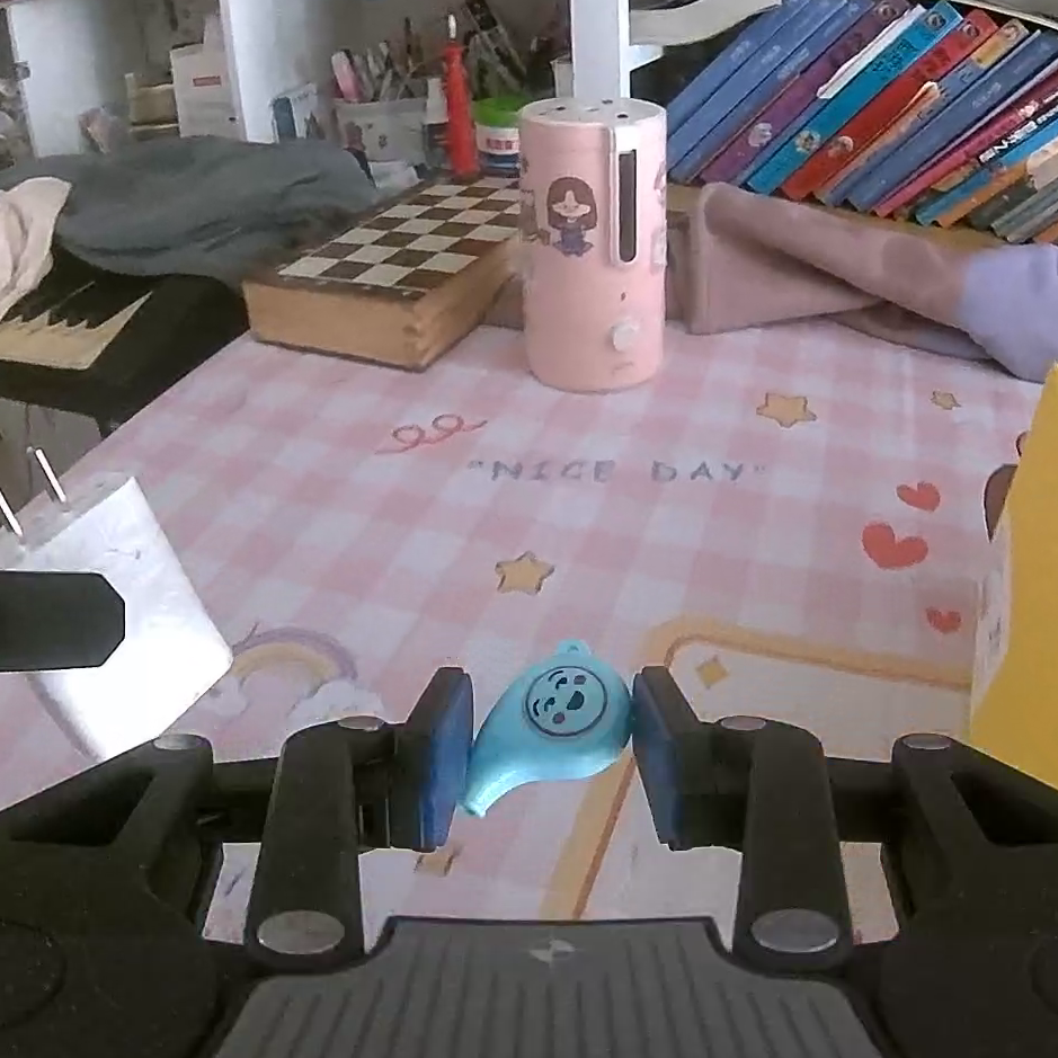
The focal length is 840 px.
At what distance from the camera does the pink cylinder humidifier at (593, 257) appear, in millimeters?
about 446 millimeters
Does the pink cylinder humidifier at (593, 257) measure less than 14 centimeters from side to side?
yes
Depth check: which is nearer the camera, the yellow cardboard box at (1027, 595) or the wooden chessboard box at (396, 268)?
the yellow cardboard box
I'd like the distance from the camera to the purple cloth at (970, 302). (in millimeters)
about 499 millimeters
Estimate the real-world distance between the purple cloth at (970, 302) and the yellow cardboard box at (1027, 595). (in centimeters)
about 31.2 centimeters
